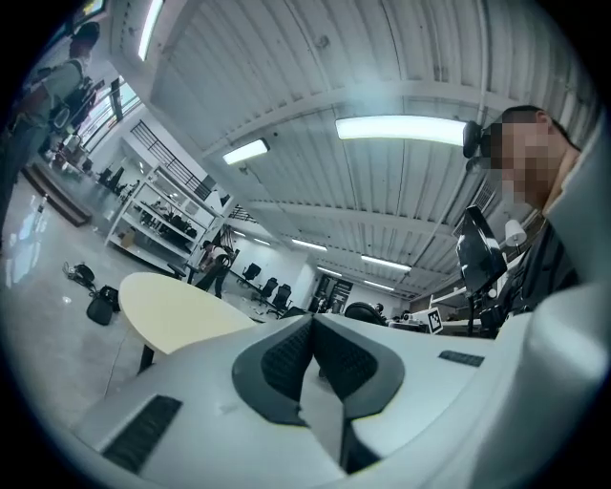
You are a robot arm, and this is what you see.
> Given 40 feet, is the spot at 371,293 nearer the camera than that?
Yes.
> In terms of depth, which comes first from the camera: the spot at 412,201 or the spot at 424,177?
Going with the spot at 424,177.
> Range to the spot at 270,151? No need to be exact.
Looks like 10 feet.
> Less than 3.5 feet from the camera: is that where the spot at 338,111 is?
No.
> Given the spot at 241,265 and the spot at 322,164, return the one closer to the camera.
The spot at 322,164 is closest.
